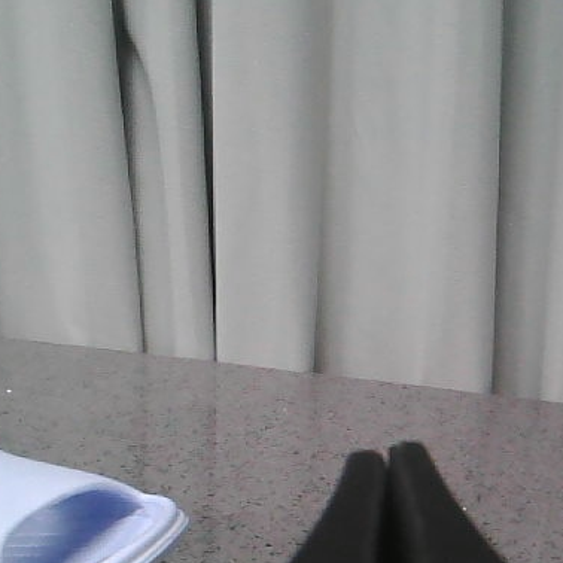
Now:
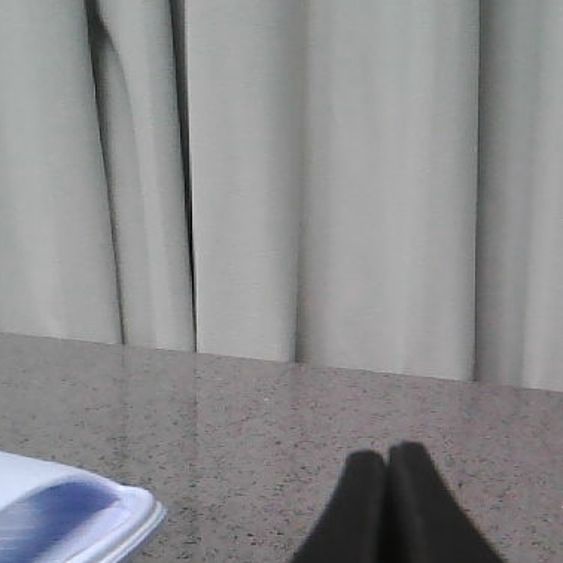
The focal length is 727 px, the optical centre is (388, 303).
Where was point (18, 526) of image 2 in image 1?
[43, 533]
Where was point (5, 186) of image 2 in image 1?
[31, 196]
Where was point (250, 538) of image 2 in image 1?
[269, 548]
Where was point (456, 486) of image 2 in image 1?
[474, 498]
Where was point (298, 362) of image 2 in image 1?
[317, 372]
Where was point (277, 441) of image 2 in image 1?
[296, 451]
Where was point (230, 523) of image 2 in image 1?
[248, 533]
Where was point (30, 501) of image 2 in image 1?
[55, 507]
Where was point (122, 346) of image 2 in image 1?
[143, 354]
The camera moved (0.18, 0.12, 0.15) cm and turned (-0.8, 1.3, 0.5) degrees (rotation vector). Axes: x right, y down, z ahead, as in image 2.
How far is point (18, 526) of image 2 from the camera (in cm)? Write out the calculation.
Same point in image 1: (43, 533)
Lens distortion: small
Without the rotation = (43, 533) rotated by (0.8, -1.3, -0.5) degrees = (26, 527)
Parallax in x = 26 - 18 = 8 px, too small to triangulate
Depth: about 28.1 cm
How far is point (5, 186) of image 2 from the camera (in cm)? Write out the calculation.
Same point in image 1: (31, 196)
Lens distortion: small
Without the rotation = (31, 196) rotated by (0.8, -1.3, -0.5) degrees = (9, 188)
Parallax in x = 9 - 5 = 4 px, too small to triangulate
Depth: about 70.1 cm
